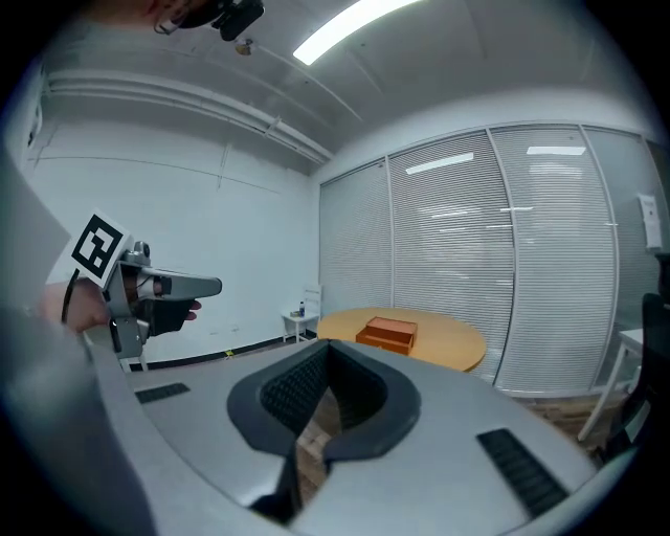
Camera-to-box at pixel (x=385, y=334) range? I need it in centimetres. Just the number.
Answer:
73
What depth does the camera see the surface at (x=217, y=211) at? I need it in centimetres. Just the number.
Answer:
154
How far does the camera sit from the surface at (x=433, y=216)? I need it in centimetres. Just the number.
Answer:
130
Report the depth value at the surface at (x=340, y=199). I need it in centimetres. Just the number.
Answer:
209
